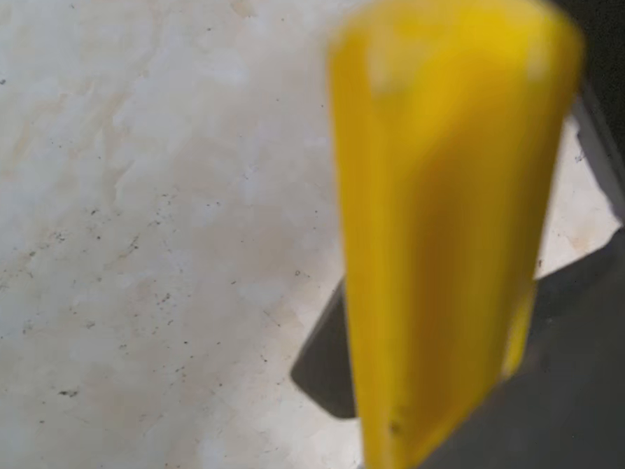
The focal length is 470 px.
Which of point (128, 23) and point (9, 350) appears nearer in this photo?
point (9, 350)

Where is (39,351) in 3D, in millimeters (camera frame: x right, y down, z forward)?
(-134, 57, 264)

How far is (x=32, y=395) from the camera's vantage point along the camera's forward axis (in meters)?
0.26

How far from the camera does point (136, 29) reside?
13.29 inches

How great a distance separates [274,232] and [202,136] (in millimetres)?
73

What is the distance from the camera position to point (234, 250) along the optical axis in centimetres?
27.8

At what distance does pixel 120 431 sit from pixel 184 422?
1.17 inches

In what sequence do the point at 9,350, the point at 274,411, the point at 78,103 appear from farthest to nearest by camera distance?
the point at 78,103 → the point at 9,350 → the point at 274,411

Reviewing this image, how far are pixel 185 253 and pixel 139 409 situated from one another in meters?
0.08

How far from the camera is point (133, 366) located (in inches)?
10.16

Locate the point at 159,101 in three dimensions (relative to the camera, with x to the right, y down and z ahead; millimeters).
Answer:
(-87, -72, 317)

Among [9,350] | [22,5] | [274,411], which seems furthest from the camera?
[22,5]

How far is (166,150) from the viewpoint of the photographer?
0.30 meters

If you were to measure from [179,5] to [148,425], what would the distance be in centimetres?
24.6

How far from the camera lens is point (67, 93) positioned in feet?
1.06

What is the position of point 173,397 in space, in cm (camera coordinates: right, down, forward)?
(-6.8, 7.9, 25.1)

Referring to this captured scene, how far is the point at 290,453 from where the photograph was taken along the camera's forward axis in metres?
0.23

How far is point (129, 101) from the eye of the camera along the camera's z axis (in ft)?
1.04

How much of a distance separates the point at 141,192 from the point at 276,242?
0.264ft

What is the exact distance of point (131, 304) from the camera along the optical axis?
0.27 meters

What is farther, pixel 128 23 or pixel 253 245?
pixel 128 23

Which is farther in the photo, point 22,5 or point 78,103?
point 22,5

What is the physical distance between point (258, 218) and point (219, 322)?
6.0 centimetres
